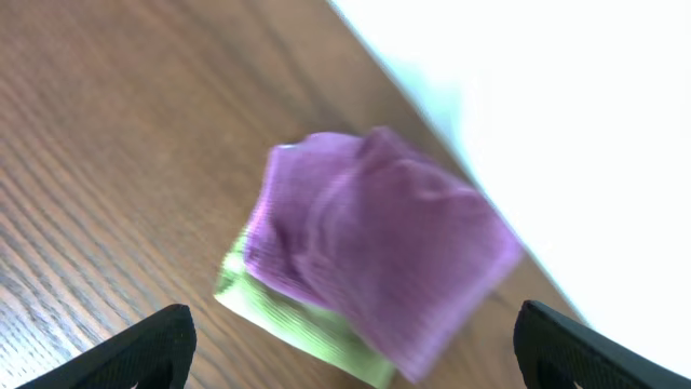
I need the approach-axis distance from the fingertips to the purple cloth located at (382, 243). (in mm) 128 mm.
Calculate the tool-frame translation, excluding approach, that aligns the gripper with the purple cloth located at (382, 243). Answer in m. 0.024 m to the right, 0.062 m down.
